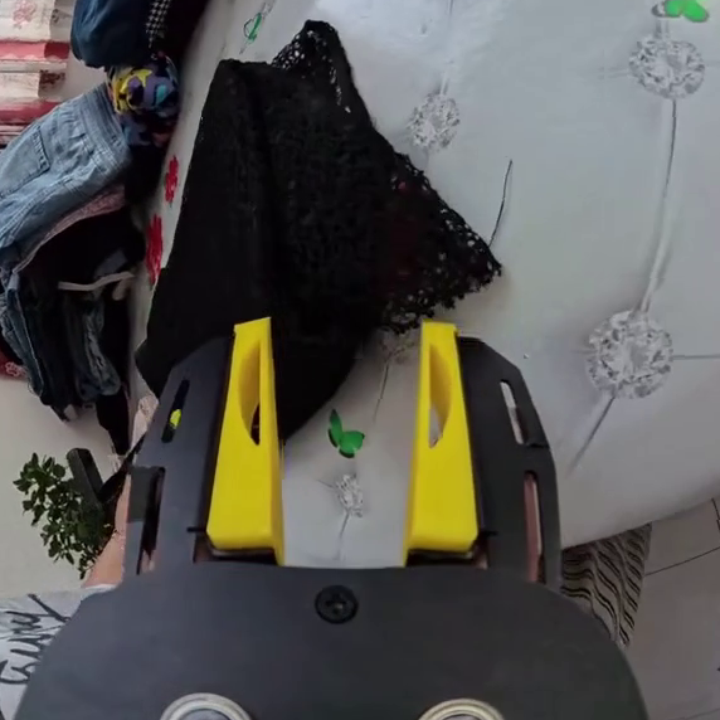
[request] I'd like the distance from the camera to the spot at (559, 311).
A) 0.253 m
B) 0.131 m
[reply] B) 0.131 m
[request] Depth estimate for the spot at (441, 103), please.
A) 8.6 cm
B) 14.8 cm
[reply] B) 14.8 cm
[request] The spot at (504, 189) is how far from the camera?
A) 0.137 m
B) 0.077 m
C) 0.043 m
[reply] A) 0.137 m
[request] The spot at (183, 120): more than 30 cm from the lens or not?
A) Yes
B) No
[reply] A) Yes
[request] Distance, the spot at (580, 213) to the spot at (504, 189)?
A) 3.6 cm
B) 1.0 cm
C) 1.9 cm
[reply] A) 3.6 cm
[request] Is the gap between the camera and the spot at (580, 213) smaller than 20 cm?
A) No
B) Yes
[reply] B) Yes
